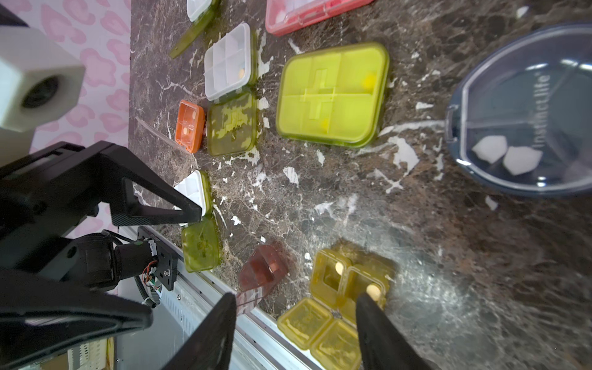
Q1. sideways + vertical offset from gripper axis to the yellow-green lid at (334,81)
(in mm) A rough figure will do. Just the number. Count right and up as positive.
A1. (30, 83)

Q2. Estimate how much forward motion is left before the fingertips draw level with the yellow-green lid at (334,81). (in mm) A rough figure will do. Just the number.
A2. 116

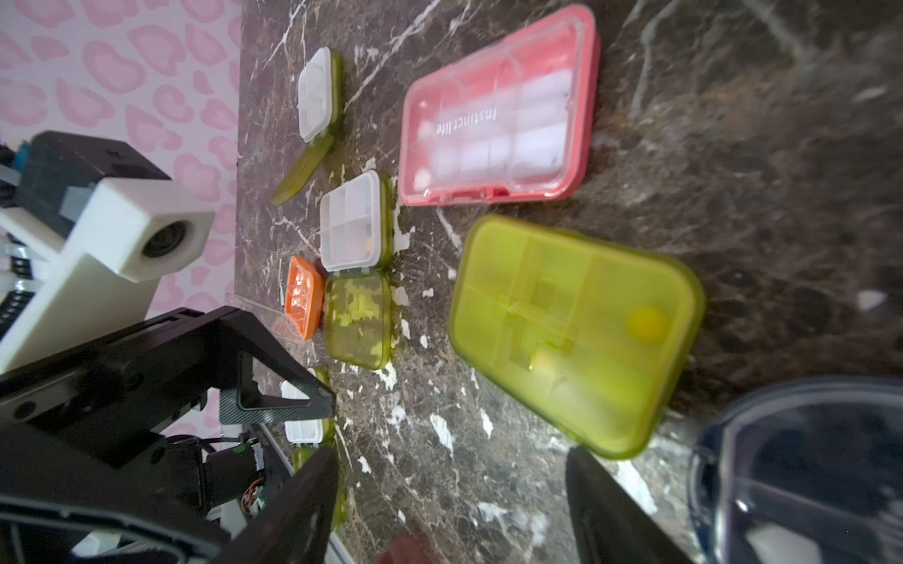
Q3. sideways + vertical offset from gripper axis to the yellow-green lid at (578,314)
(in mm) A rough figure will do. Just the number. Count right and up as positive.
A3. (48, 25)

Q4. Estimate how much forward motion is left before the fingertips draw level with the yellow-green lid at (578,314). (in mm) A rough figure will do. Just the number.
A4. 39

